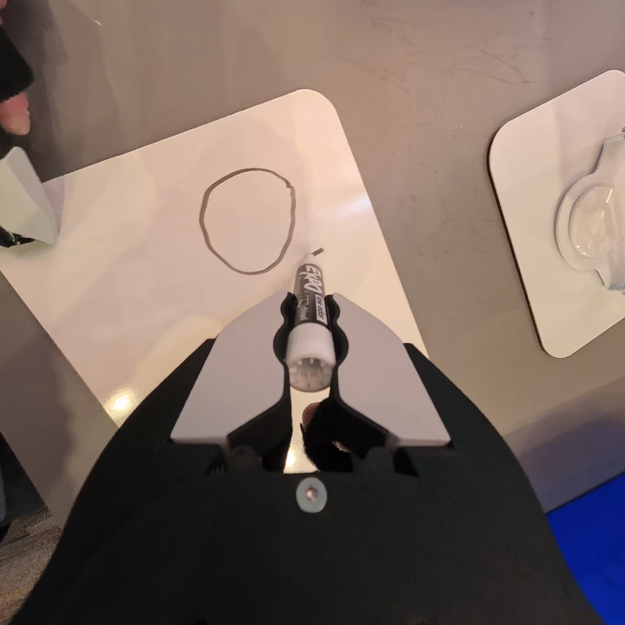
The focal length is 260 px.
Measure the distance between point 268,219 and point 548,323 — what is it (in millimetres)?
279

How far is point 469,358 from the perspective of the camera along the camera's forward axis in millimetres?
240

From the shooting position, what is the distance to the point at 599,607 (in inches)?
8.28

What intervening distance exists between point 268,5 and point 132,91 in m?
0.10

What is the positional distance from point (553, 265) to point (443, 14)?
0.22 metres

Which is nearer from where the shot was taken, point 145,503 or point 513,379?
point 145,503

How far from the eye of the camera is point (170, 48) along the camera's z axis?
156 mm

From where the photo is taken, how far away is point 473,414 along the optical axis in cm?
7.0

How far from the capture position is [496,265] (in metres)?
0.23

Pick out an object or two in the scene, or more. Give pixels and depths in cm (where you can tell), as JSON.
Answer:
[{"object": "black-and-white marker", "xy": [309, 297], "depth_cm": 11.6}, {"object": "short fresh stroke", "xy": [318, 251]}, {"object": "small white whiteboard", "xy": [135, 236], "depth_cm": 16.5}, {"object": "grey table", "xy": [423, 84], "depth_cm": 19.5}]

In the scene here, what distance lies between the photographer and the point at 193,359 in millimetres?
85

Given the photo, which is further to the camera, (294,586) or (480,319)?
(480,319)

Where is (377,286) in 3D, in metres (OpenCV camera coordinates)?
(0.051, -0.020, 0.208)

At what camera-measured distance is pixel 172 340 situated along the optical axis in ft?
0.58

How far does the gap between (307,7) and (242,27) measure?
0.152 ft

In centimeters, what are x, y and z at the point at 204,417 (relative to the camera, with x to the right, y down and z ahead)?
(-2.8, 2.7, 6.7)

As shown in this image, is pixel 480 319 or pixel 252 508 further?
pixel 480 319

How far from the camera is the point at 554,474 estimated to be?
0.29 meters
